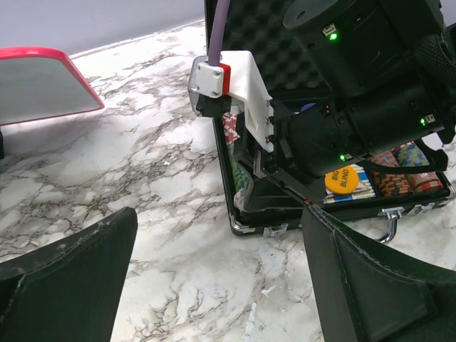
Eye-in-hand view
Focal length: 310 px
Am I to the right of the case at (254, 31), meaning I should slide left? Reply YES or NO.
NO.
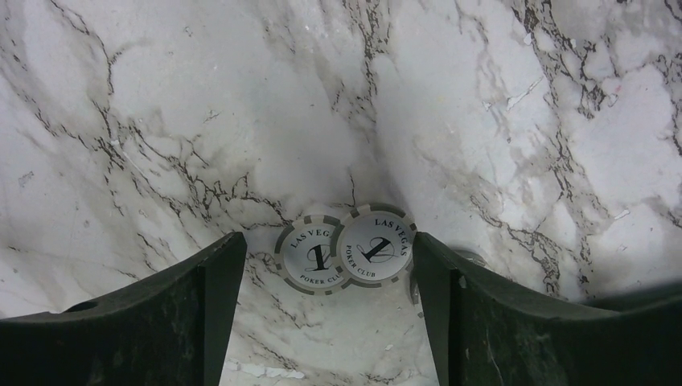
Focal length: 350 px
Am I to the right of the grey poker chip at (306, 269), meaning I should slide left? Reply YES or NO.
YES.
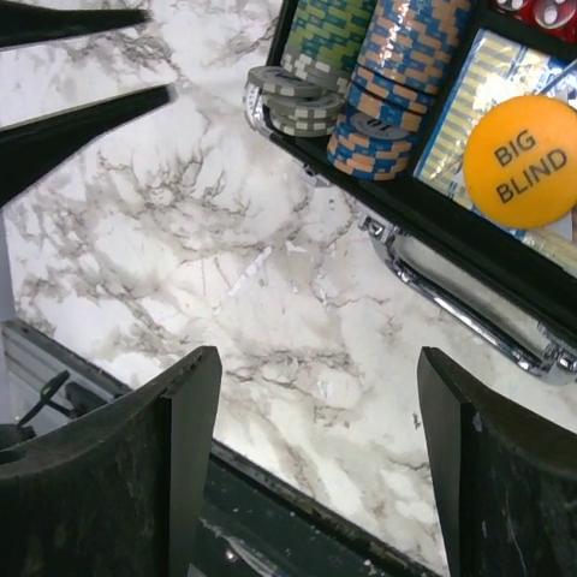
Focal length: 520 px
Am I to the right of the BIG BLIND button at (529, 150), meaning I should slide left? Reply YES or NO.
NO.
